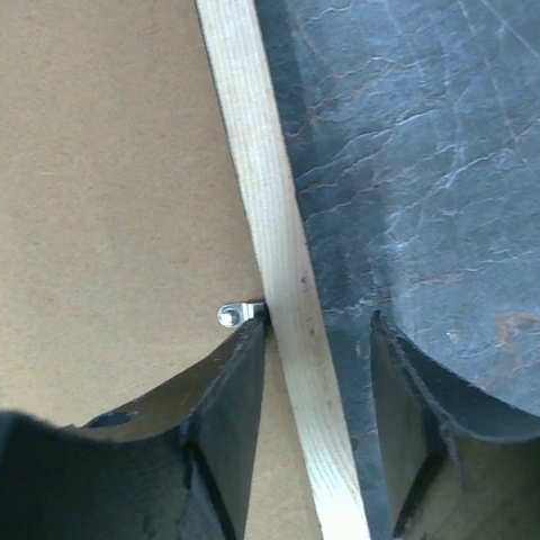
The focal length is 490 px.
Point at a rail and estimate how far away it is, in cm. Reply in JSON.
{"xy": [258, 147], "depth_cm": 14.6}
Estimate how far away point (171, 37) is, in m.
0.14
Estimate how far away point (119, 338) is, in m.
0.15
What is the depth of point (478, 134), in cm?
15.7
